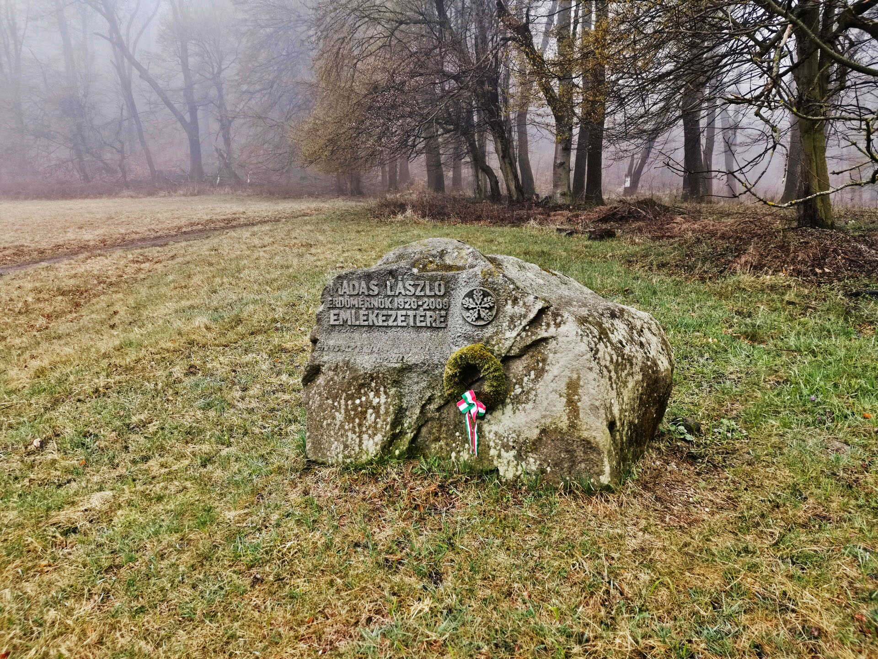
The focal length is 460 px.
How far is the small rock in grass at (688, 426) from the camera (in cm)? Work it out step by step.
Endpoints: (672, 418), (701, 431)
True span ≈ 24.6 cm
Apparent span = √((701 - 672)² + (431 - 418)²) = 32 px
Distance from the camera = focal length · true span / apparent span = 460 · 24.6 / 32 = 353.6 cm
